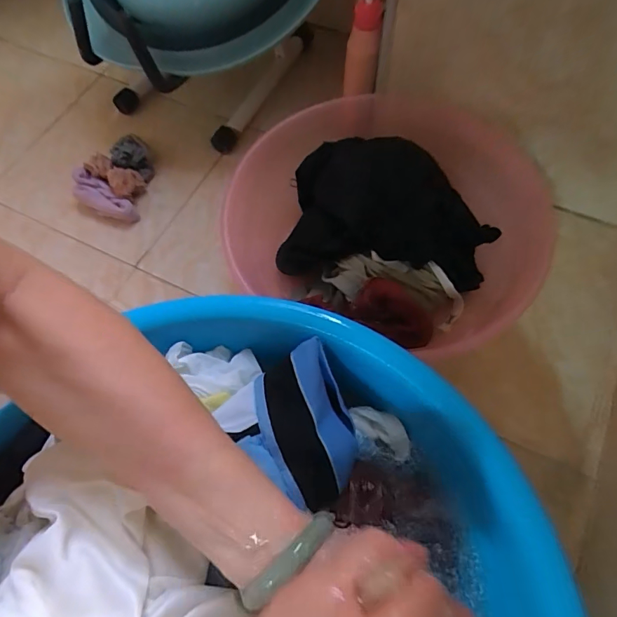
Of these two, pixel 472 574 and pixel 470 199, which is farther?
pixel 470 199

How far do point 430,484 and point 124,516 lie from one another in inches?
9.54

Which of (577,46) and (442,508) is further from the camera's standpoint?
(577,46)

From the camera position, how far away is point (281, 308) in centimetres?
37.7

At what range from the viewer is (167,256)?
0.62m

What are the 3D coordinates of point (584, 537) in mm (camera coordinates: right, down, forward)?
(279, 231, 435)

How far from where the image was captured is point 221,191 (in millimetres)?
626

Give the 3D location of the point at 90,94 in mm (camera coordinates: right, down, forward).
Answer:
(-387, -379, 763)

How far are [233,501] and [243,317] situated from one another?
0.17 m

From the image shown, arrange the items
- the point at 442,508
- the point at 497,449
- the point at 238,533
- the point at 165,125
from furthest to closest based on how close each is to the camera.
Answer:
the point at 165,125
the point at 442,508
the point at 497,449
the point at 238,533

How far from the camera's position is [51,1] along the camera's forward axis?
0.82 meters

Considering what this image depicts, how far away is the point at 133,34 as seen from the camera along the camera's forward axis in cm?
53.6

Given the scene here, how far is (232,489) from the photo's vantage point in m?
0.24

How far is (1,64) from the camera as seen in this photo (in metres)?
0.83

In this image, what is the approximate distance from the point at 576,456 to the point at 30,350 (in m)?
0.53

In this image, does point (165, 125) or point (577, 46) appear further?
point (165, 125)

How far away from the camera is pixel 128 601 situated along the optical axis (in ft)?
0.86

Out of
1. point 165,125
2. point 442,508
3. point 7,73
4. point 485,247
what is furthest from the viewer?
point 7,73

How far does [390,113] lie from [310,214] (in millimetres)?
157

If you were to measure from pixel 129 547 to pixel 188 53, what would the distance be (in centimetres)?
54.1

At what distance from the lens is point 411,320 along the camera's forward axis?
0.45 metres

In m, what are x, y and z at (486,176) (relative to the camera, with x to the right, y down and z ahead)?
(0.228, -0.169, 0.551)

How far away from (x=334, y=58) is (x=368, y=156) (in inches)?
18.95
